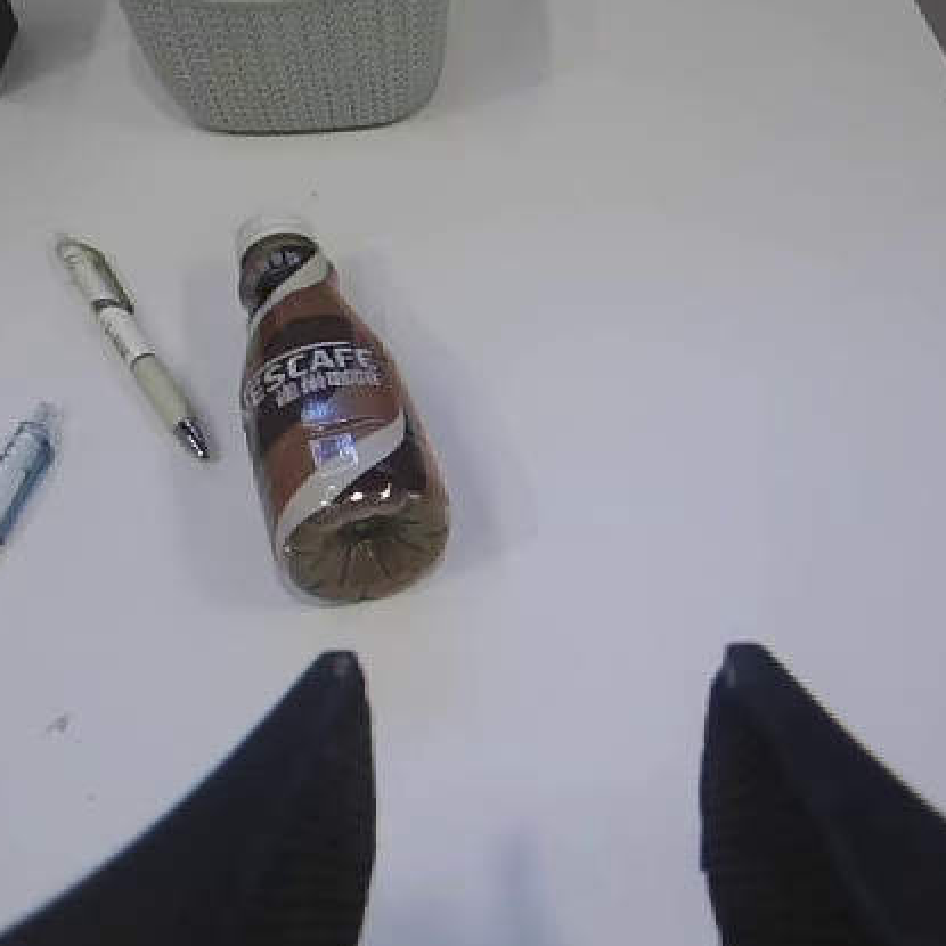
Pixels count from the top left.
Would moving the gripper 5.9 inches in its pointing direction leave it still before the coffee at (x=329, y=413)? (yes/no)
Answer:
Yes.
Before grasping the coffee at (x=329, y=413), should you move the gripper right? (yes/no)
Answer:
No.
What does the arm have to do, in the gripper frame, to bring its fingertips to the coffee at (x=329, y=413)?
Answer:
Left by 2.4 inches; down by 2.6 inches; forward by 9.1 inches.
